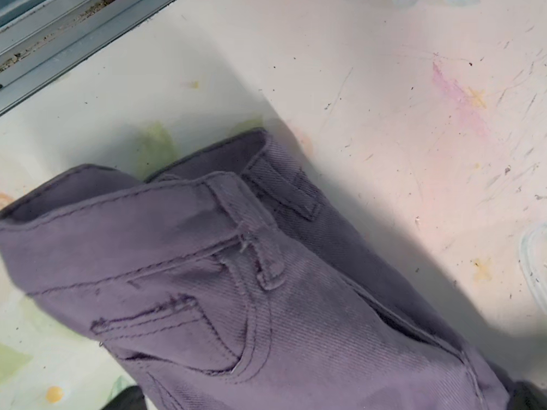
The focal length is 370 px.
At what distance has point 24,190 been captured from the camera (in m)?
0.23

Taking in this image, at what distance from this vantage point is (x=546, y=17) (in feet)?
0.97

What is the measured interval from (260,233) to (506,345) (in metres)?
0.26

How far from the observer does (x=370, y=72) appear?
26.4 cm

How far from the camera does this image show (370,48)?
0.863 feet

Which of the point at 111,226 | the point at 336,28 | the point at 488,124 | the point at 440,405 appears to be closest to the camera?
the point at 111,226

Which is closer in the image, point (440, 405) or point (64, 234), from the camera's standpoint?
point (64, 234)

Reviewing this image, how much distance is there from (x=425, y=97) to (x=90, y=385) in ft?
0.94

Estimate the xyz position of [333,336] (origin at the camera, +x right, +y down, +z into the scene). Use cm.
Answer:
(3.3, 6.4, 19.5)

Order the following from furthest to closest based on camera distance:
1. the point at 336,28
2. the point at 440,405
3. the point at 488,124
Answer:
the point at 488,124 → the point at 336,28 → the point at 440,405

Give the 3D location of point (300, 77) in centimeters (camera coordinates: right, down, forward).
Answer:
(2.0, -8.5, 25.4)

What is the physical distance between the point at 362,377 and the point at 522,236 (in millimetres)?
209

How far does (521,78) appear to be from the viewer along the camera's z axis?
11.53 inches

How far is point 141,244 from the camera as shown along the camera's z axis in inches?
7.50

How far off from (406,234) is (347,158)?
2.94 inches

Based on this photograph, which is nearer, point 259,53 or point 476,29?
point 259,53

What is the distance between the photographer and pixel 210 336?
0.647 ft

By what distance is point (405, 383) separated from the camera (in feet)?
0.68

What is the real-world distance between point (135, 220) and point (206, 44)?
4.69 inches

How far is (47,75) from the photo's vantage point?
9.00 inches

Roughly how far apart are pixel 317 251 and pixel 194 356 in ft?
0.31

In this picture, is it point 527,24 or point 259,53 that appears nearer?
point 259,53

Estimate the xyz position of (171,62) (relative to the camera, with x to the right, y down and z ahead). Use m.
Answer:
(-0.062, -0.085, 0.238)
